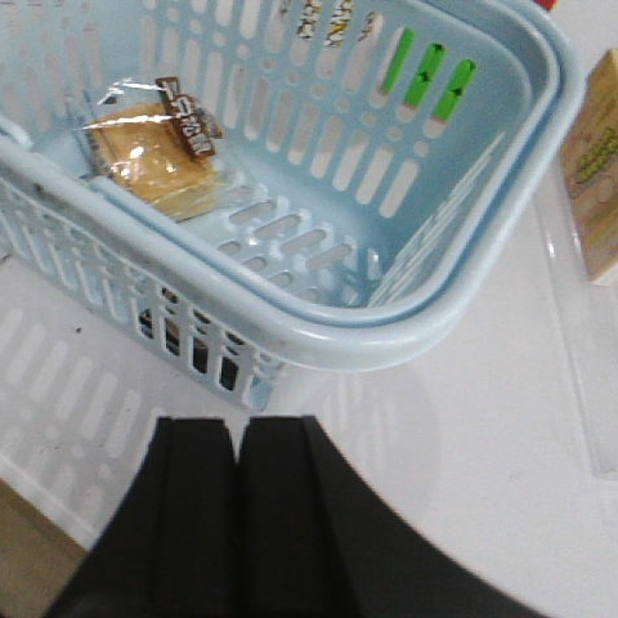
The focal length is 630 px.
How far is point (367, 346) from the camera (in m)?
0.216
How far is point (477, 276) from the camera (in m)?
0.233
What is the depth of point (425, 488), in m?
0.383
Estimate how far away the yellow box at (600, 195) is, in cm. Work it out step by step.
Real size ≈ 16.5 cm
Opposite edges: (600, 61), (600, 283)
Apparent size = 283 - 61 = 222 px
Depth = focal length · real size / apparent size = 630 · 16.5 / 222 = 46.8 cm
